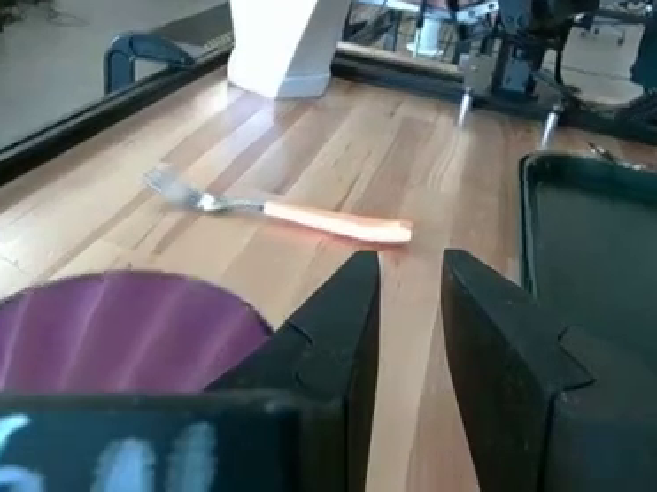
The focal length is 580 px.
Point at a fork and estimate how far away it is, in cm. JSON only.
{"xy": [369, 229], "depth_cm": 41.8}
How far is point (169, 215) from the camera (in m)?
0.415
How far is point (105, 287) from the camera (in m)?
0.170
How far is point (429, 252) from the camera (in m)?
0.422
